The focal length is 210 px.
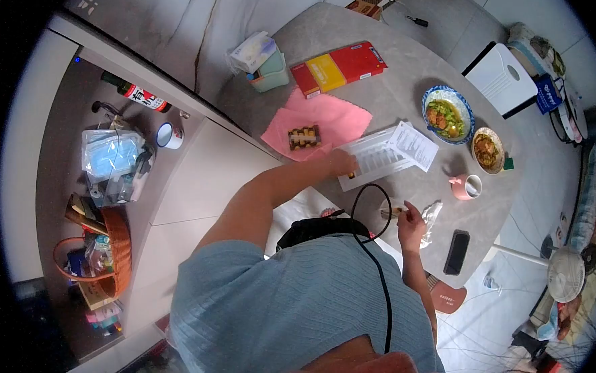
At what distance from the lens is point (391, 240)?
25.52 inches

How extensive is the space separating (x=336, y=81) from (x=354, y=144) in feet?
0.814

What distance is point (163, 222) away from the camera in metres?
0.521

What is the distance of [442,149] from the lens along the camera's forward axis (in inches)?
24.11

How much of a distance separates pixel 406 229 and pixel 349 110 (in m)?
0.445

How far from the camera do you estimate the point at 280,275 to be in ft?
0.800

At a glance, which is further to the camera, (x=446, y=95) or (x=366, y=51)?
(x=366, y=51)

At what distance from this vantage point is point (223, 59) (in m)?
0.609

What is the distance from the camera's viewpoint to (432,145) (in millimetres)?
599

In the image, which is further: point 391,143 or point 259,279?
point 391,143

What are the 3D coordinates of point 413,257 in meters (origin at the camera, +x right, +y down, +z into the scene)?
(0.265, 0.165, 0.409)

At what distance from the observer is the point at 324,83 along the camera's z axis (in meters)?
0.679

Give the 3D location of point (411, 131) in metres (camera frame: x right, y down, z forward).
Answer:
(0.382, -0.194, 0.619)

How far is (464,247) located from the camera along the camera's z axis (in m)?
0.562

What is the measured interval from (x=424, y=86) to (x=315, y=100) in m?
0.451

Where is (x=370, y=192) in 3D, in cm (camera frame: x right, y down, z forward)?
(23.5, 1.8, 65.1)

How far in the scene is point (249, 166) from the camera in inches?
26.67

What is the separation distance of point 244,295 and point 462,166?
809 mm

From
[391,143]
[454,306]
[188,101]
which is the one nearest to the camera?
[188,101]

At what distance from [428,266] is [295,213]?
0.966 metres

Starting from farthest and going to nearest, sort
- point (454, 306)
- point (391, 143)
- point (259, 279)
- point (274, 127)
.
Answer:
1. point (454, 306)
2. point (274, 127)
3. point (391, 143)
4. point (259, 279)

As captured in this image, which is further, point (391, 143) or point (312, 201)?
point (312, 201)

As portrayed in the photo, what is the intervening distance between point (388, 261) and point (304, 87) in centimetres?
62.1
